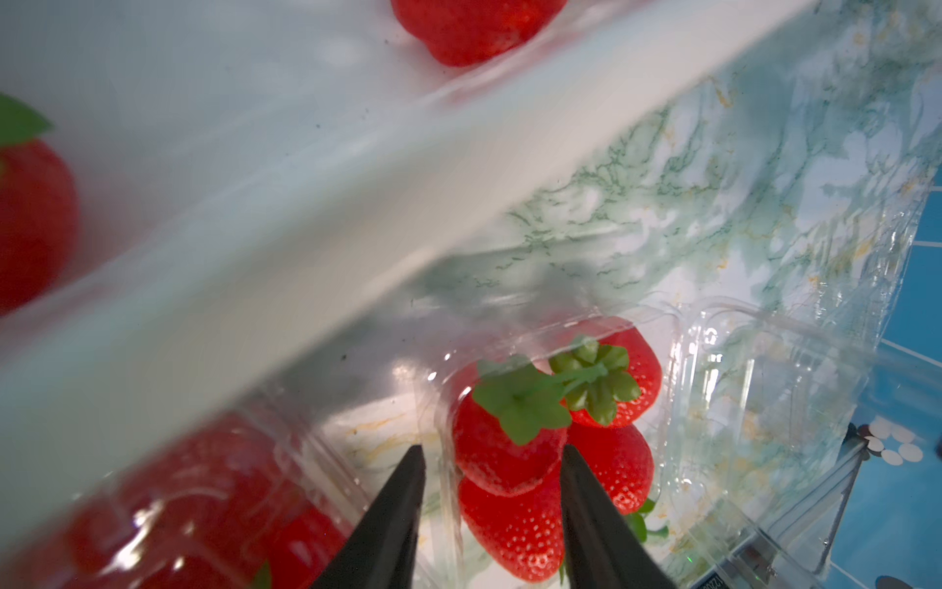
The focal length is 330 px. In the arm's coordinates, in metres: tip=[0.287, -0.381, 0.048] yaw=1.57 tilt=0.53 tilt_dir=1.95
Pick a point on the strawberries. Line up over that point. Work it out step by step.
Strawberries: at (510, 458)
Going straight down, the gripper lands at: (468, 440)
Gap right in the image ≈ 0.009 m
Gap up in the image ≈ -0.003 m
Image right, in the arm's axes = (cos(yaw), sin(yaw)) = (cos(1.57), sin(1.57)) = (0.001, 1.000)
Image up, in the arm's axes = (-sin(yaw), cos(yaw)) = (-1.000, 0.001)
Move = gap right × image right + gap up × image up = 0.009 × (0.001, 1.000) + (-0.003) × (-1.000, 0.001) = (0.003, 0.009) m
Goal = tip + move = (0.287, -0.381) + (0.003, 0.009) = (0.290, -0.372) m
Length of the move = √(0.003² + 0.009²) = 0.009 m
Already lined up (within 0.02 m)? 0.009 < 0.02, so yes
